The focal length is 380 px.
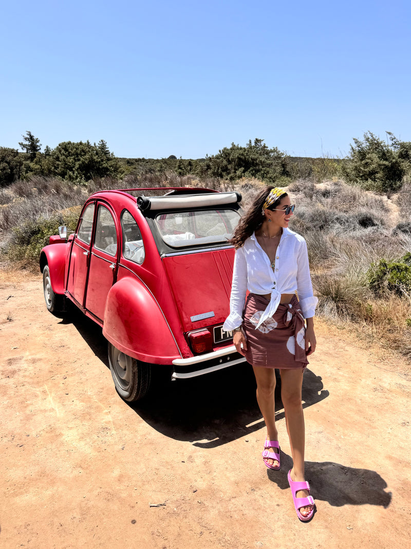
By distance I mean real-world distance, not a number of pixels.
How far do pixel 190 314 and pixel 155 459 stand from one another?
1.16m

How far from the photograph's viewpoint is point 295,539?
2.25 meters

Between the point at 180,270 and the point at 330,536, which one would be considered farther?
the point at 180,270

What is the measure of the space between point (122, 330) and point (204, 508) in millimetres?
1503

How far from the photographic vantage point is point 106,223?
4.28 meters

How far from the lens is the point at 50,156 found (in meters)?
26.3

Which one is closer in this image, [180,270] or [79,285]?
[180,270]

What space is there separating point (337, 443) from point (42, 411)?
2.67 metres

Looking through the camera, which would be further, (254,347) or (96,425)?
(96,425)

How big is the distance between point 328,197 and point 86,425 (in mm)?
12215

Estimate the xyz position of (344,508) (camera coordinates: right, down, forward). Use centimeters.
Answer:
(91, 151, 248)

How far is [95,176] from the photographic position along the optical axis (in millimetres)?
20344

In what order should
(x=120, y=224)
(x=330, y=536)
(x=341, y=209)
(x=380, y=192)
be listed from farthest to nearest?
(x=380, y=192)
(x=341, y=209)
(x=120, y=224)
(x=330, y=536)

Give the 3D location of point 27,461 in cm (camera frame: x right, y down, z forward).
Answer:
(-137, 144, 295)

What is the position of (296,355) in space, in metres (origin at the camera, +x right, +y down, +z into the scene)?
(0.57, 0.51, 2.40)

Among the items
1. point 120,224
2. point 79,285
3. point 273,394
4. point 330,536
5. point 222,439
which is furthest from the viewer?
point 79,285

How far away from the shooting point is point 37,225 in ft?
33.2

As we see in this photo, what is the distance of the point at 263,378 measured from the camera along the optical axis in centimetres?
264

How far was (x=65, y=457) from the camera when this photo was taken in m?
3.00

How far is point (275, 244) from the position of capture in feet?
8.23

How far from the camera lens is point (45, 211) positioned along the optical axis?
1162 cm

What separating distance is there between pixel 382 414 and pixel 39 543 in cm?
295

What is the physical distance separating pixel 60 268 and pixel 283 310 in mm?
4198
